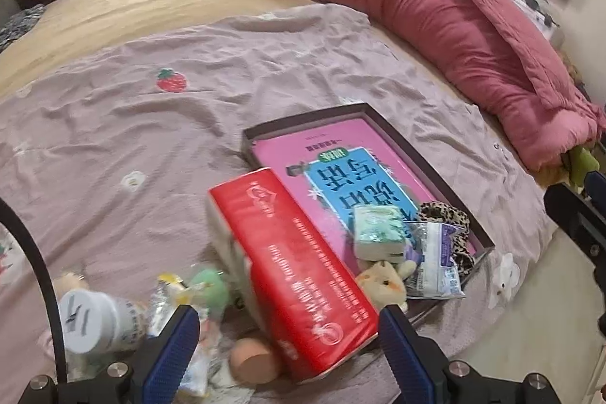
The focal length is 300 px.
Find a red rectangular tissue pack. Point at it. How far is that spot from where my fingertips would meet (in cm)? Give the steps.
Where the fingertips would meet: pixel (290, 304), depth ≈ 13.1 cm
Red rectangular tissue pack: pixel (306, 299), depth ≈ 21.5 cm
Forward = object depth − fingertip depth = 21.5 − 13.1 = 8.4 cm
Right of the fingertips ≈ 1.2 cm
Down from the fingertips ≈ 1.9 cm
Straight-line distance = √(forward² + right² + down²) = √(8.4² + 1.2² + 1.9²) = 8.7 cm
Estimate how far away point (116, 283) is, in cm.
28.0
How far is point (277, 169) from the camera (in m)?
0.38
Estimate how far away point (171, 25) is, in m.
0.61
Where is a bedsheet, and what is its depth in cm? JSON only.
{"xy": [58, 148], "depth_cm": 36.0}
